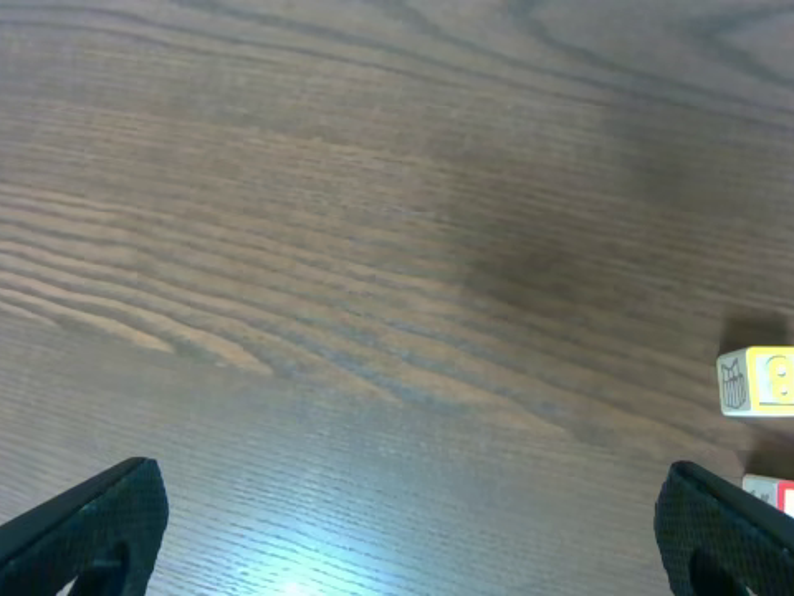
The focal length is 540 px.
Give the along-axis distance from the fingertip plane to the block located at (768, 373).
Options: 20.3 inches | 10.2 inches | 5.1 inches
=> 5.1 inches
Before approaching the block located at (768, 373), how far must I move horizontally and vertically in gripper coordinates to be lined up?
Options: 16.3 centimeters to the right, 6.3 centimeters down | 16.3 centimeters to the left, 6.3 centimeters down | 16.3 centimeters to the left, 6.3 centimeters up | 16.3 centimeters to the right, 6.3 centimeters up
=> 16.3 centimeters to the right, 6.3 centimeters down
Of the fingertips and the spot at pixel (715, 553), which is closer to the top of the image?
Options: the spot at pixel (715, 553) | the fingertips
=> the fingertips
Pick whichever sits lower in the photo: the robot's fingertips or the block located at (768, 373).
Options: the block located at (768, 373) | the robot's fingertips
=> the robot's fingertips
